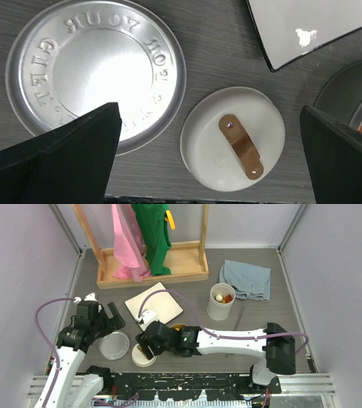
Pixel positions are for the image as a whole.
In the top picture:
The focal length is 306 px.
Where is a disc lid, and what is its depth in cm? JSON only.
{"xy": [94, 70], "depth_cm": 25.4}
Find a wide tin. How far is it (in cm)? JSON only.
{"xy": [349, 92], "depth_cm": 31.4}
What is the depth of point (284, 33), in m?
0.28
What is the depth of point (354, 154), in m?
0.09
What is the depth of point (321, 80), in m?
0.34
